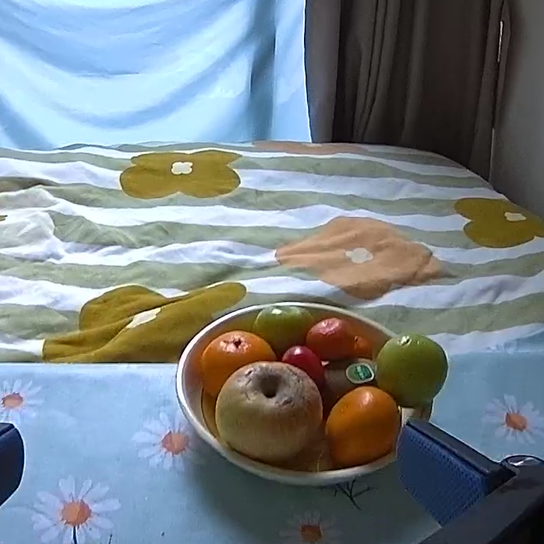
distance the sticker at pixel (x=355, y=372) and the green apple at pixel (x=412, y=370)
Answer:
About 4.9 centimetres.
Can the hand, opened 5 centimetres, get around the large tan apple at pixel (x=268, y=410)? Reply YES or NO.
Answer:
NO.
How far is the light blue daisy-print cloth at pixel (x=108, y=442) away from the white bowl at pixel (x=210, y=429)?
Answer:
About 8.0 centimetres.
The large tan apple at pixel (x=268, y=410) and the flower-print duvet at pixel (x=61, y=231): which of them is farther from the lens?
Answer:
The flower-print duvet.
